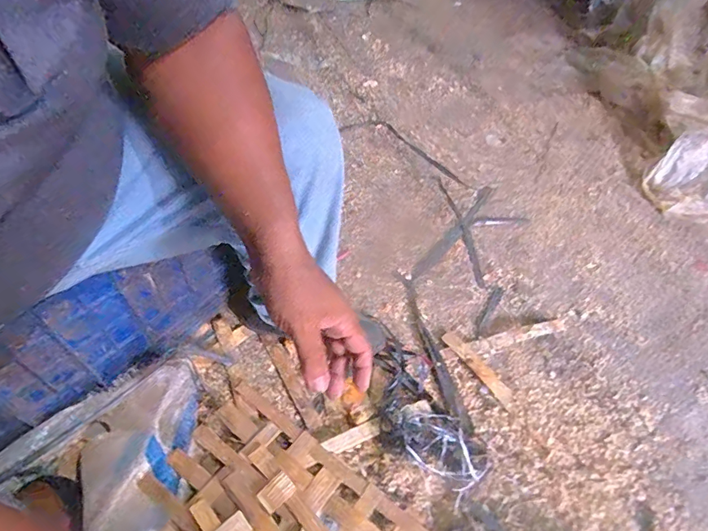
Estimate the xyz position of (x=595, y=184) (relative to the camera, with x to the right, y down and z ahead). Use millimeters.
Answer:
(653, -220, 1173)

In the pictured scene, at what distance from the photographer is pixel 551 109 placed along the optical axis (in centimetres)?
140.9

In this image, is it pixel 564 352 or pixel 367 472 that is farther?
pixel 564 352

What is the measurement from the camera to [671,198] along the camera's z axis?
1186 mm

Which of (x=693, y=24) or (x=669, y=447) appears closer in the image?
(x=669, y=447)

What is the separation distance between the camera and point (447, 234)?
3.532ft

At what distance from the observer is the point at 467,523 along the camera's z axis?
690 mm

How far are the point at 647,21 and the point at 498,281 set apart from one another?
3.543ft

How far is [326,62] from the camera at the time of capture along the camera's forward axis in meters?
1.439

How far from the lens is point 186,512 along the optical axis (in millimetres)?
640

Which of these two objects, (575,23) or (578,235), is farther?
(575,23)

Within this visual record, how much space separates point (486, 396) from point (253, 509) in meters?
0.460

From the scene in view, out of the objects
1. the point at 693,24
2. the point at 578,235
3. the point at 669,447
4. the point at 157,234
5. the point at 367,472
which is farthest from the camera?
the point at 693,24

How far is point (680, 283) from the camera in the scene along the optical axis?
103.5 cm

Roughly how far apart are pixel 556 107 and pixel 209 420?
1384 mm

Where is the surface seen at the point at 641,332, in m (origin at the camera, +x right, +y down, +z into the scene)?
(0.627, 0.145, 0.944)

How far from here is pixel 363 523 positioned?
0.662 m

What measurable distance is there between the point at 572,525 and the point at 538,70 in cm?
151.8

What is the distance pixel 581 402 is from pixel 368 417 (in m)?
0.426

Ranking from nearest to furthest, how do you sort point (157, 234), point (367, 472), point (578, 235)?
point (157, 234) → point (367, 472) → point (578, 235)

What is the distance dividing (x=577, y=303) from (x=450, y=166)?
1.612 feet

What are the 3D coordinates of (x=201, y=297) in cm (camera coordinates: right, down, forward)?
(-27.2, 5.8, 77.3)

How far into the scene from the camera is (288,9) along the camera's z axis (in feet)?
5.287
